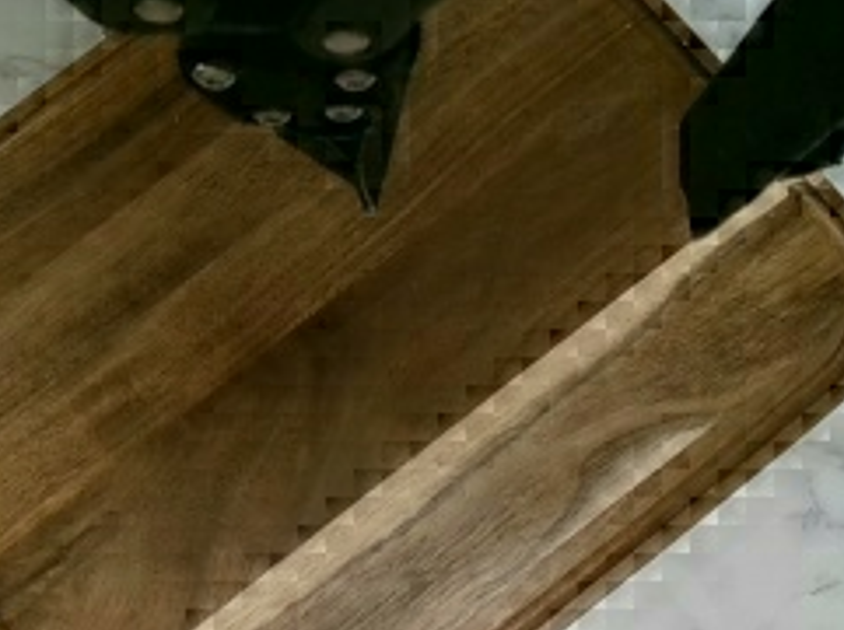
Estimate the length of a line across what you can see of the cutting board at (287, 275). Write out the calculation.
Actual size ≈ 31.4 cm
Opposite edges: (106, 44), (562, 625)
Apparent size = √((562 − 106)² + (625 − 44)²) = 739 px
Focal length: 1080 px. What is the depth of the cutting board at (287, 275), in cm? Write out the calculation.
Depth = focal length × actual size ÷ apparent size = 1080 × 31.4 ÷ 739 = 45.9 cm
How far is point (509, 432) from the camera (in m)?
0.440
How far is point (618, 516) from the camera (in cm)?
43.8
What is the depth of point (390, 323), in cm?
44.8
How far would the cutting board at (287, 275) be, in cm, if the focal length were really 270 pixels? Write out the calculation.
Depth = focal length × actual size ÷ apparent size = 270 × 31.4 ÷ 739 = 11.5 cm
